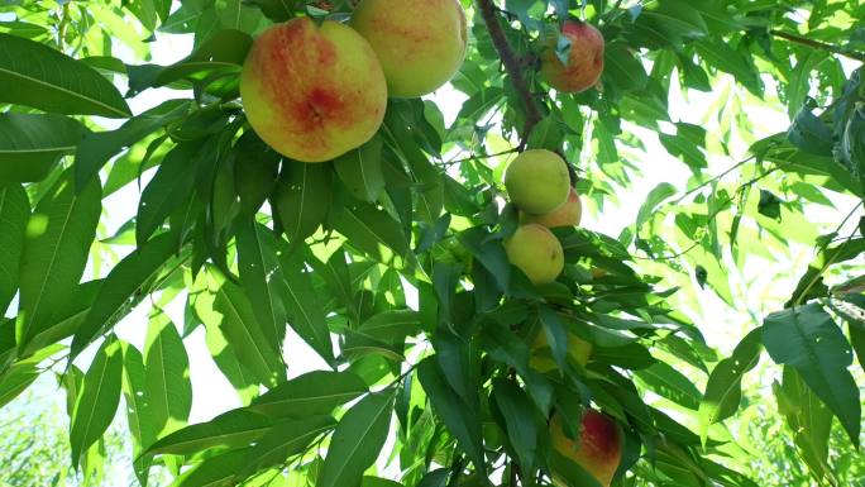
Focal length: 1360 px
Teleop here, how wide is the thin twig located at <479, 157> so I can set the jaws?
0.3 cm

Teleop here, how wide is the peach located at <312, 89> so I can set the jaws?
7.5 cm

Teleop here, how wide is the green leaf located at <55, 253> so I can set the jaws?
3.8 cm

